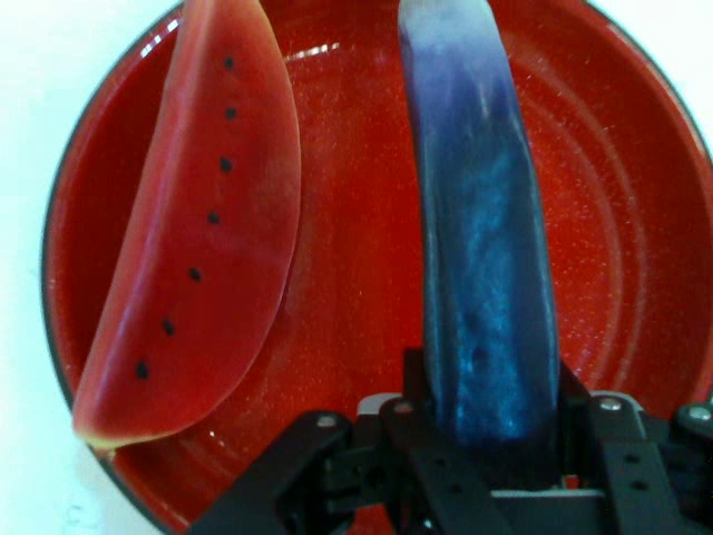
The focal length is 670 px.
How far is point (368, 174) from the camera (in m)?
0.274
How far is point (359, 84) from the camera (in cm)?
28.0
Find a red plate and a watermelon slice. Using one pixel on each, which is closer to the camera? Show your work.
Red plate: at (622, 162), depth: about 26.1 cm
Watermelon slice: at (192, 305), depth: about 20.7 cm
Comparison: 20.7 < 26.1
Answer: watermelon slice
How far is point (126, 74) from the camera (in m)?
0.247
